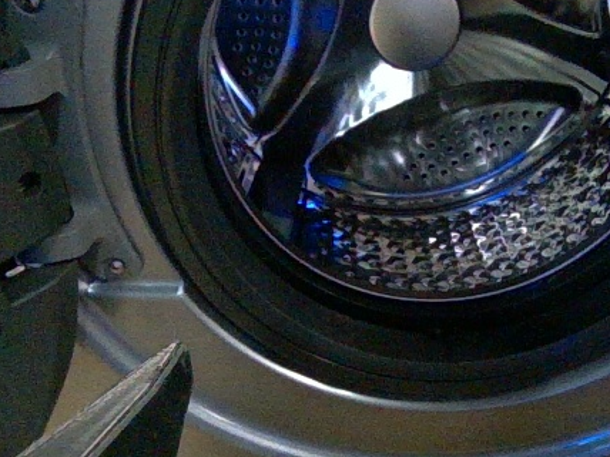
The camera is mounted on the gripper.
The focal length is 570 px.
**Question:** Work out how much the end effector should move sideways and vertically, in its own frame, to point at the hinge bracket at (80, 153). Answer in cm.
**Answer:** Left: 15.2 centimeters / down: 2.9 centimeters

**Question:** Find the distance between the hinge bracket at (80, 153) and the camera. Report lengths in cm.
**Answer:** 28.6 centimeters

